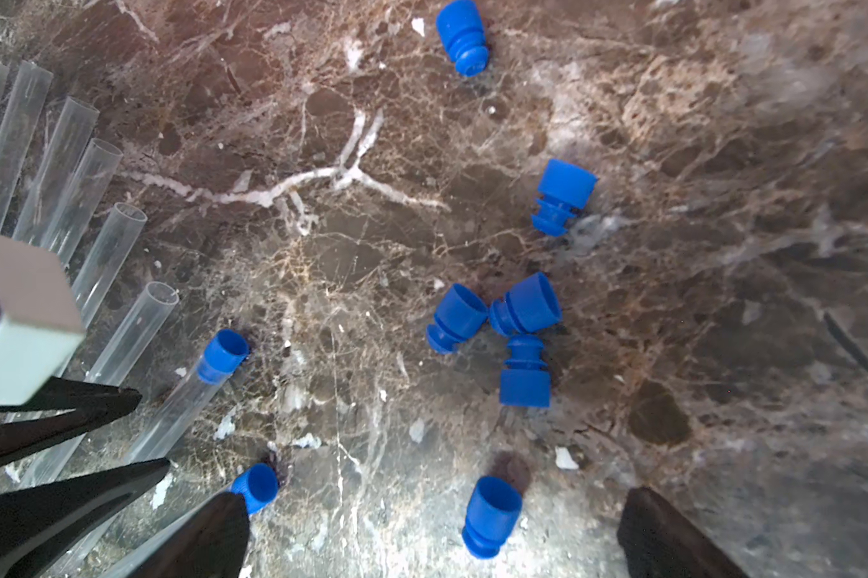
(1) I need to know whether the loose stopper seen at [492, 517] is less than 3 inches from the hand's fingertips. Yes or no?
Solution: Yes.
